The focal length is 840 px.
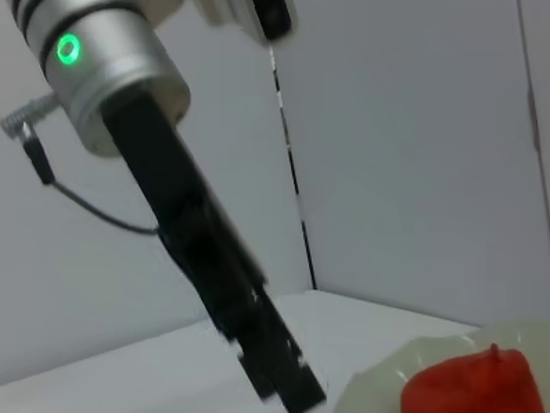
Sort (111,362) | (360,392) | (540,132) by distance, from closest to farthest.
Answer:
(360,392) → (540,132) → (111,362)

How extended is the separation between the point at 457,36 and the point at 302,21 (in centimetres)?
25.5

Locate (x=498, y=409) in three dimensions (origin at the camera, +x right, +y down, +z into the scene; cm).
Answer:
(13.1, 11.9, 50.0)

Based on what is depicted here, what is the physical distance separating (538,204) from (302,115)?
1.206 ft

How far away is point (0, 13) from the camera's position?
34.74 inches

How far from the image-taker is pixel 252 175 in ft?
3.38

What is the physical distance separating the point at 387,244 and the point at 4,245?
41.4 centimetres

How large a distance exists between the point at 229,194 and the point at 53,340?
267mm

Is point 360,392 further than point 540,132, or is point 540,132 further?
point 540,132

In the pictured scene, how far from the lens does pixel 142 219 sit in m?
0.97

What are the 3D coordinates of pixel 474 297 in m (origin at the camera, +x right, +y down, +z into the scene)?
(0.186, 0.085, 0.793)

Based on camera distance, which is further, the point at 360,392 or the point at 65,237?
the point at 65,237

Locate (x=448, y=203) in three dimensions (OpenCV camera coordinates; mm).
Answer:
(162, -3, 791)

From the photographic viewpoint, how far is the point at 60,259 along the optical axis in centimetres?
93.5

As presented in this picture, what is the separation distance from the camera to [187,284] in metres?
1.01

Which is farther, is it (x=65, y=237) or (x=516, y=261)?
(x=65, y=237)

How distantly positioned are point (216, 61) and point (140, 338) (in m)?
0.34

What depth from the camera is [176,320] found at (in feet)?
3.29

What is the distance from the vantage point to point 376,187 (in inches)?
35.19

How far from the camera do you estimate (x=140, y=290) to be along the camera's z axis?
0.98 meters

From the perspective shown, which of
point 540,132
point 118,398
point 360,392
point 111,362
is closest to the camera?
point 360,392

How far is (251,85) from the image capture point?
1013 millimetres

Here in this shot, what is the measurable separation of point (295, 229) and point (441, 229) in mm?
285
